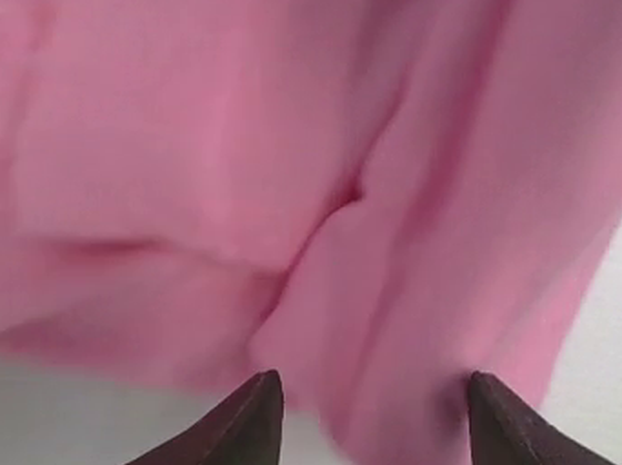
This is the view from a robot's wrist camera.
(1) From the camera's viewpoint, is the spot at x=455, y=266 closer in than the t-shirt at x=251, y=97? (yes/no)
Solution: yes
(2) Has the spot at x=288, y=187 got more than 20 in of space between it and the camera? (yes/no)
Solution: no
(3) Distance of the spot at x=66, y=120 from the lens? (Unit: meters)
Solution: 0.184 m
